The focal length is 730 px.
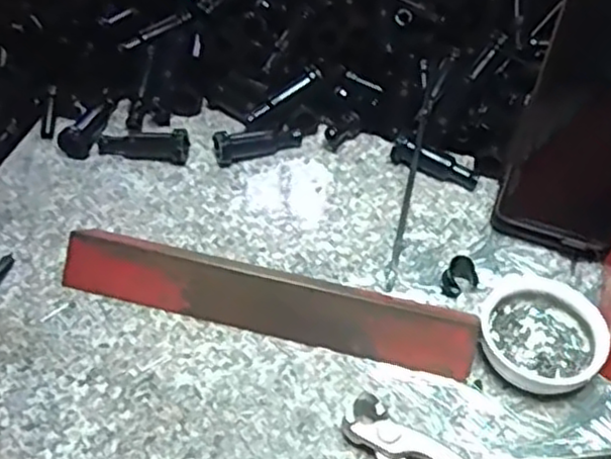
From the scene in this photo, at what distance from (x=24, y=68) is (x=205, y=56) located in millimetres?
150

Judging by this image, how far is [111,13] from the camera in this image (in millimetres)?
603

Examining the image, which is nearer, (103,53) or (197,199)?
(197,199)

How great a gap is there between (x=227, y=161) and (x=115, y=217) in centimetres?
9.4

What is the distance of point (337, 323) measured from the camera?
0.446 m

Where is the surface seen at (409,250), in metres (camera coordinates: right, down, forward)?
(0.072, 0.014, 0.506)

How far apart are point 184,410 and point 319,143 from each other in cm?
24.8

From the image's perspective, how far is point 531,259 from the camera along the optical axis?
508 millimetres

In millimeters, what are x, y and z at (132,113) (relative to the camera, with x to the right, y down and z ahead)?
(-139, -93, 587)

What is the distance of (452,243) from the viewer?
513 mm

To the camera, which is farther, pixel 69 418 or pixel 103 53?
pixel 103 53

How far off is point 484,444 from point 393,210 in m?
0.184

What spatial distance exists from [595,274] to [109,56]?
1.347 feet

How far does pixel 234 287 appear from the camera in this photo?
18.18 inches

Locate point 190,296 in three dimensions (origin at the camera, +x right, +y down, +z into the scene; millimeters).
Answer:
(-73, 43, 464)

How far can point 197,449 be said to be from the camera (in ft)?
1.332

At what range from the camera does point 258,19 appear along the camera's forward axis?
0.587 m

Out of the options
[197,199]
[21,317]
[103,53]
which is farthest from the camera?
[103,53]

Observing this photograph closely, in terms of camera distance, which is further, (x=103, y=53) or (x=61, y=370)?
(x=103, y=53)

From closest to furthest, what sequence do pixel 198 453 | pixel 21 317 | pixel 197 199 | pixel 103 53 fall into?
1. pixel 198 453
2. pixel 21 317
3. pixel 197 199
4. pixel 103 53

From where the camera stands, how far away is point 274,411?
0.422 m

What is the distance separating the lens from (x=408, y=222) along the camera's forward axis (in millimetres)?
521

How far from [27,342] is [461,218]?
11.98 inches
